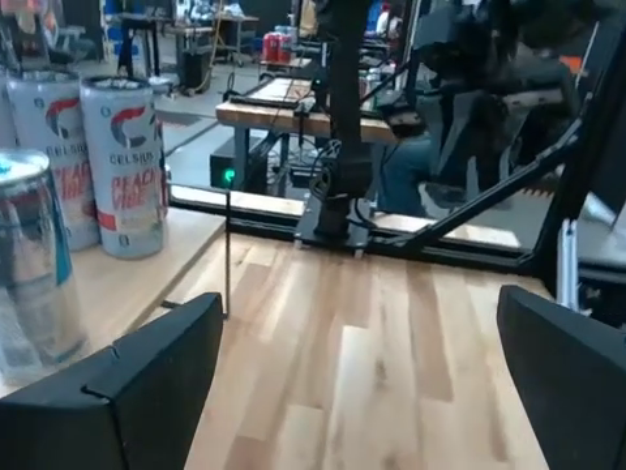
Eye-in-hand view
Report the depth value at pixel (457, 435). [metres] 0.426 m
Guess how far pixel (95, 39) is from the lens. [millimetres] 5218 mm
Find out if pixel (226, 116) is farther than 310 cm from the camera No
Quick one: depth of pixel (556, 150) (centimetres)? 62.3 cm
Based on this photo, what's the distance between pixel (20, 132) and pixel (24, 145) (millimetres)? 11 mm
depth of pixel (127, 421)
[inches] 2.5 in
